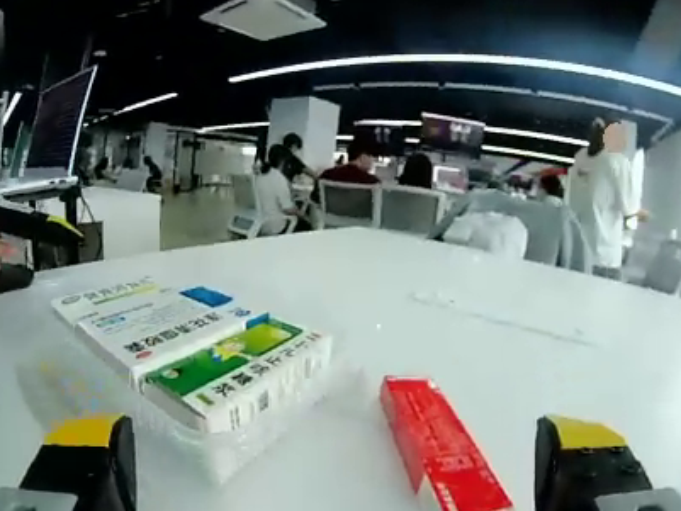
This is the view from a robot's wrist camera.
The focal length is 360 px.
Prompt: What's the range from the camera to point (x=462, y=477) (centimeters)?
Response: 15.8cm, roughly.

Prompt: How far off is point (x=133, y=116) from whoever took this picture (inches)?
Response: It's about 186.6in away.

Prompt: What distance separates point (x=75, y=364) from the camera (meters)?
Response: About 0.242m.

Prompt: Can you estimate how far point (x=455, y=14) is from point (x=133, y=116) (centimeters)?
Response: About 482.2cm, straight-line.

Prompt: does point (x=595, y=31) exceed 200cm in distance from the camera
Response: yep

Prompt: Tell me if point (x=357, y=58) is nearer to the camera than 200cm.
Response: nope

